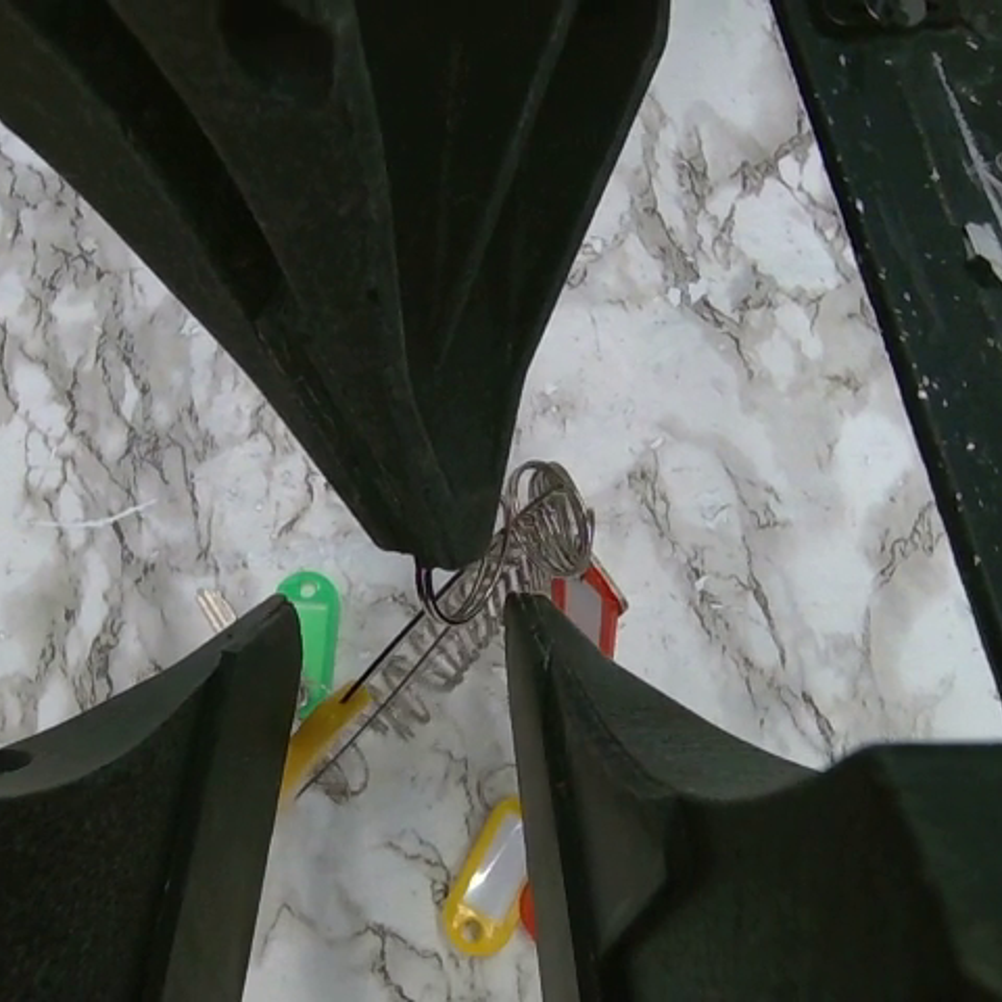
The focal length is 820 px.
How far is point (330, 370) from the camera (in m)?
0.090
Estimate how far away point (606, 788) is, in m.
0.067
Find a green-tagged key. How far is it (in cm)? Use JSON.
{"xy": [316, 600], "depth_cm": 27.6}
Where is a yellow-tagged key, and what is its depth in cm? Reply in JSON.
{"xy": [479, 913], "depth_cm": 24.2}
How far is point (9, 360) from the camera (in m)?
0.300
